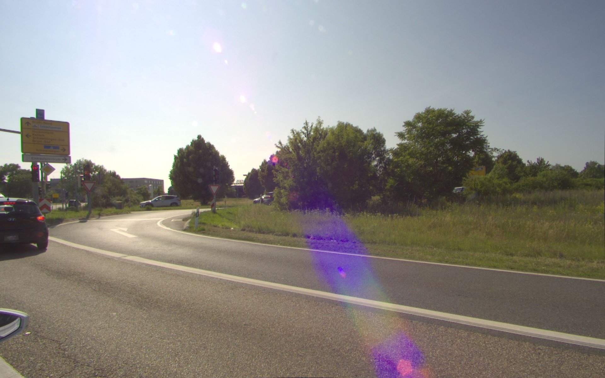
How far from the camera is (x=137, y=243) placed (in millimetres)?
9998

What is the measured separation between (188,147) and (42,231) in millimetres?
40884

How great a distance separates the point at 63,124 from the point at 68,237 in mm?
14007

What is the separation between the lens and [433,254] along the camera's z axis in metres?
8.31

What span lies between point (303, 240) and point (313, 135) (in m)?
16.2

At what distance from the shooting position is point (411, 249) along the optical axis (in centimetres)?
911

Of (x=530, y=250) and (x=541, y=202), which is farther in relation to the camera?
(x=541, y=202)

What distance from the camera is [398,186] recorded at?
27832mm

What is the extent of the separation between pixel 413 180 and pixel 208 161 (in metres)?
29.3

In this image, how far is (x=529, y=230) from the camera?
10627 mm

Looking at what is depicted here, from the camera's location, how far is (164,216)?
67.7ft

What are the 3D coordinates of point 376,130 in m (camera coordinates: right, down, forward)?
(7.30, -6.16, 30.91)

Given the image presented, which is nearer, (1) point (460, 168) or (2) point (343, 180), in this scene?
(2) point (343, 180)

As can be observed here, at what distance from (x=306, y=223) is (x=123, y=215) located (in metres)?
14.1

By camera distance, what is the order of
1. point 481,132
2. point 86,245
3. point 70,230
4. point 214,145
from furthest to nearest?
point 214,145, point 481,132, point 70,230, point 86,245

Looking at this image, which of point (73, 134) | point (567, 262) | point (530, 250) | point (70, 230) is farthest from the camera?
point (73, 134)

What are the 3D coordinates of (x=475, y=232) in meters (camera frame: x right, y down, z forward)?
(6.20, 1.30, 11.14)

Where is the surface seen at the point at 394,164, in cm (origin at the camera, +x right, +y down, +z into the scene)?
(946, -298, 3190)

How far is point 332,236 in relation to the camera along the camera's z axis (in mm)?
11575

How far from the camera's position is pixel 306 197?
885 inches

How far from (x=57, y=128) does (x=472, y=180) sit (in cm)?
4428

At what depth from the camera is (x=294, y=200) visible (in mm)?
25515

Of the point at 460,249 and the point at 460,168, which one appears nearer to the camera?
the point at 460,249
